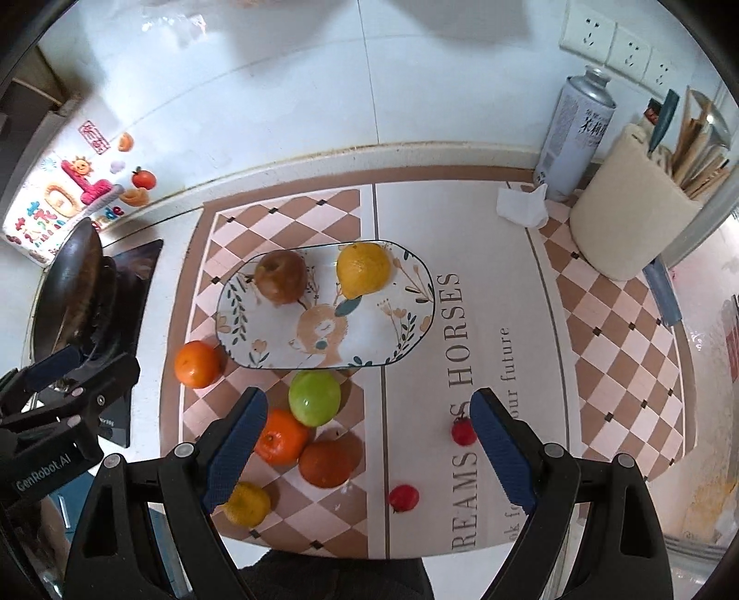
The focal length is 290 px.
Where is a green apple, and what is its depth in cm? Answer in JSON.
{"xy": [314, 398], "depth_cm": 27.6}
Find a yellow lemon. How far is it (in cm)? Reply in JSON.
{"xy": [364, 269], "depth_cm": 30.5}
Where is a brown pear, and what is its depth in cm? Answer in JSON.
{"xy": [281, 276], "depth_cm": 31.5}
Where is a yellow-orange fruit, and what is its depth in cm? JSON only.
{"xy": [247, 504], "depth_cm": 24.0}
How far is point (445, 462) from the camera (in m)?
0.280
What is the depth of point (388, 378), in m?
0.323
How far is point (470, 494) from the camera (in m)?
0.262
